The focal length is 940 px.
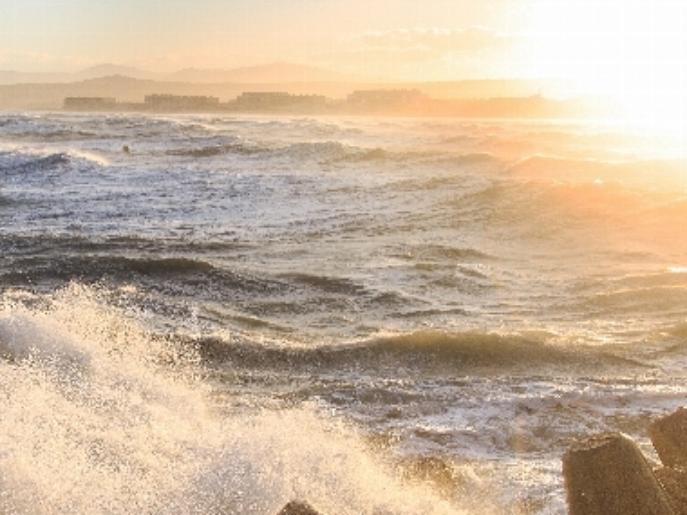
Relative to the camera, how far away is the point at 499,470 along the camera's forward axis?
241 inches

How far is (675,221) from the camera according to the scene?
18.2 metres

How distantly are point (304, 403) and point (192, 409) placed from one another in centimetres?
99

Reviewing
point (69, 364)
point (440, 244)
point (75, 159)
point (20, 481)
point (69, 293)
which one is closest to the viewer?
point (20, 481)

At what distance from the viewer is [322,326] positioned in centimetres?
1012

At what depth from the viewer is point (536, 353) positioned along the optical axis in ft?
29.6

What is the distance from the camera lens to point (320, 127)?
56389 mm

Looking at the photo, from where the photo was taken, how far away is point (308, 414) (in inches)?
263

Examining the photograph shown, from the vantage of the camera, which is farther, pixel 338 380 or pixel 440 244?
pixel 440 244

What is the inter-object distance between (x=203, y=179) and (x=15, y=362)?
19.5 meters

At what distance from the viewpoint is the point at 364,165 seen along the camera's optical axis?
31.1m

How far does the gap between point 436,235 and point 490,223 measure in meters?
2.09

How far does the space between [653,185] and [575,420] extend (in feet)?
56.3

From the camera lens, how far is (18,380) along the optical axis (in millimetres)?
6352

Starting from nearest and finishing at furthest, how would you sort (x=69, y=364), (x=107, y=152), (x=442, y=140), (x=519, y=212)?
(x=69, y=364)
(x=519, y=212)
(x=107, y=152)
(x=442, y=140)

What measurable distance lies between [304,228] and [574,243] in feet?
15.0

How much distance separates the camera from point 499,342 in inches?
362

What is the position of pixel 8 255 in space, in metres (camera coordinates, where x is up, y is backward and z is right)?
(0.04, -13.09, -4.85)

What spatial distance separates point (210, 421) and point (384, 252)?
9.18 meters

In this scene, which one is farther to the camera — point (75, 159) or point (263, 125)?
point (263, 125)

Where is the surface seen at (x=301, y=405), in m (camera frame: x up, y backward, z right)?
(-1.11, -7.11, -0.33)

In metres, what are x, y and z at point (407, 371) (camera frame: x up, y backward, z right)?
(-0.98, -8.30, 0.52)

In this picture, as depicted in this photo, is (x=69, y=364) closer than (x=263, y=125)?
Yes
